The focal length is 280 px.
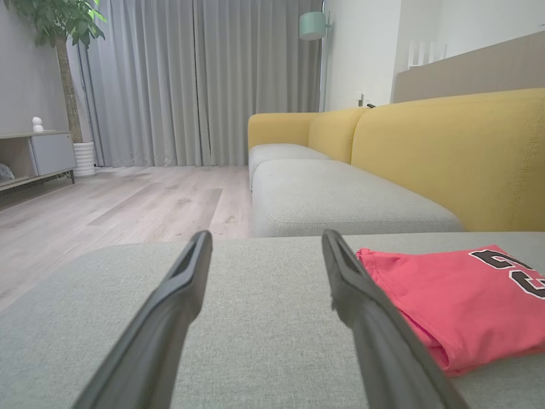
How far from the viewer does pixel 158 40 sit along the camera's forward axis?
10.767 feet

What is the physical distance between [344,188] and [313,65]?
311.4cm

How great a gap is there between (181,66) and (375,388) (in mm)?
3907

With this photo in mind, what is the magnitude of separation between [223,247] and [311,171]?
842mm

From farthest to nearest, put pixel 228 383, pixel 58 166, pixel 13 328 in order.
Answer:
pixel 58 166, pixel 13 328, pixel 228 383

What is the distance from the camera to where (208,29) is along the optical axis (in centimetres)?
330.9

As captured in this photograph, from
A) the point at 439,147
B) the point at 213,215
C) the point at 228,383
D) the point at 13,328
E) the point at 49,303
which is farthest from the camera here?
the point at 213,215

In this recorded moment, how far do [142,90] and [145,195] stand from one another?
6.146 ft

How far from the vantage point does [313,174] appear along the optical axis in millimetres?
1151

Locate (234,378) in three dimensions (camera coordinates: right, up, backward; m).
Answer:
(-0.031, -0.143, -0.218)

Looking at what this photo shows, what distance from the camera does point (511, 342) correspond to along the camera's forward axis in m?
0.220

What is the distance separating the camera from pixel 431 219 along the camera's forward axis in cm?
73.4

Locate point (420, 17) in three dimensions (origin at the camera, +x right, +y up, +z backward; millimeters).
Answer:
(915, 1155, -1730)

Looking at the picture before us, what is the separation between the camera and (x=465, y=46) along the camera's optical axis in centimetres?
156.7

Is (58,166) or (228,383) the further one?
(58,166)

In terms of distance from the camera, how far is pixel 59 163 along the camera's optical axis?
7.765 feet

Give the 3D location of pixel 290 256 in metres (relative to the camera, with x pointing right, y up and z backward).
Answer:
(0.028, -0.079, -0.419)

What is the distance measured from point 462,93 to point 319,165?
69.5 cm

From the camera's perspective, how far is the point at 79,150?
2.782 m

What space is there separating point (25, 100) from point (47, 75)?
449 millimetres

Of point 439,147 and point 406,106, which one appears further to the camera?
point 406,106

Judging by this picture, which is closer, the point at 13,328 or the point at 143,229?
the point at 13,328

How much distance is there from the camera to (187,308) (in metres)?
0.073
